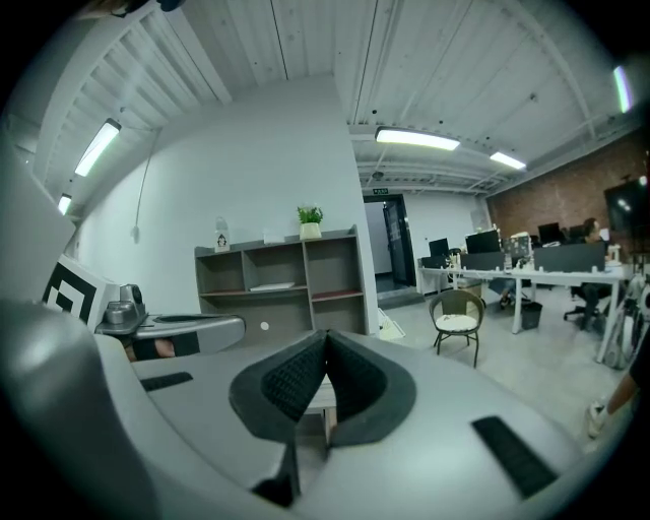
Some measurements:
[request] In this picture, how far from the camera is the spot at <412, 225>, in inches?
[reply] 130.8
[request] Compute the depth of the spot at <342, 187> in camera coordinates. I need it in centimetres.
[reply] 81.7
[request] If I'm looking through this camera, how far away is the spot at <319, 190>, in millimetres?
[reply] 814
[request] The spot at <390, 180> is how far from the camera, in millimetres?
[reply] 3111
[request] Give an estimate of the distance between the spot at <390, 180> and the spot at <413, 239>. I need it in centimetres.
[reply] 146.4
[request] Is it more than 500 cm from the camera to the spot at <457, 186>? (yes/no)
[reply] No
